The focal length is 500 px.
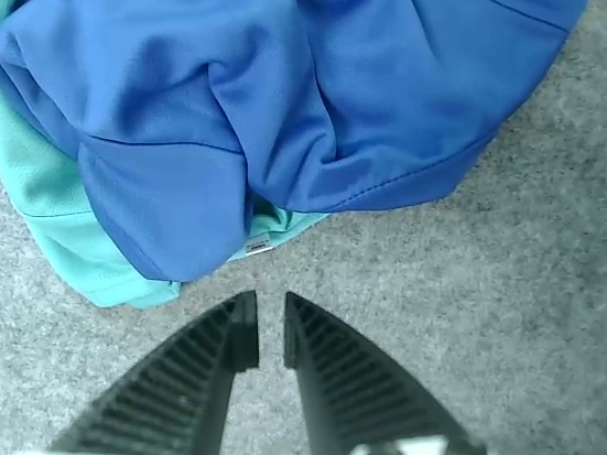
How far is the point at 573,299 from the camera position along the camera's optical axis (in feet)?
0.83

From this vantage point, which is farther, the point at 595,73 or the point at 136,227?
the point at 595,73

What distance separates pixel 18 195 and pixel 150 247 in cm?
6.0

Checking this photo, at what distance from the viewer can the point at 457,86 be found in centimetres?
22.3

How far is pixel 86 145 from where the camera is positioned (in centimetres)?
19.3

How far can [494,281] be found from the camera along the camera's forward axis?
254 millimetres

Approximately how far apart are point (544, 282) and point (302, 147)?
0.14 metres

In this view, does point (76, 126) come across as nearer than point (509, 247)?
Yes

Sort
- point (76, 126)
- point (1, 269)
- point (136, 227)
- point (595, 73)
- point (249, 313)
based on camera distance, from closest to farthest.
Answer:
1. point (249, 313)
2. point (76, 126)
3. point (136, 227)
4. point (595, 73)
5. point (1, 269)

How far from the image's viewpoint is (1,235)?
10.56 inches

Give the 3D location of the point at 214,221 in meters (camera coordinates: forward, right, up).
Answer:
(0.212, -0.038, 0.002)

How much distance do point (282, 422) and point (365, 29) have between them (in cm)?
20.3

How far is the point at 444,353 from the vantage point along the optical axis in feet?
0.85

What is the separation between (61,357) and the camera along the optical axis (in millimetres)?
273

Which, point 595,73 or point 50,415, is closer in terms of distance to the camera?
point 595,73

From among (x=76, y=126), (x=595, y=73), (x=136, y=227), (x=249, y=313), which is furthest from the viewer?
(x=595, y=73)

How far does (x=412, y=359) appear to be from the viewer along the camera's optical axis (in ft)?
0.85

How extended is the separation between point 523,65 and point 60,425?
1.001ft

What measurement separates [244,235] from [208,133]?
0.05 meters

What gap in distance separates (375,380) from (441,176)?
15.2 centimetres

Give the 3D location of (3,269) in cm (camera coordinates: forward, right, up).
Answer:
(27.0, -16.5, -2.3)

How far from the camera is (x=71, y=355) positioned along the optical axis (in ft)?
0.90

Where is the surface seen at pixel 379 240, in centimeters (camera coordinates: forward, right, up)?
(25.5, 3.9, -0.7)
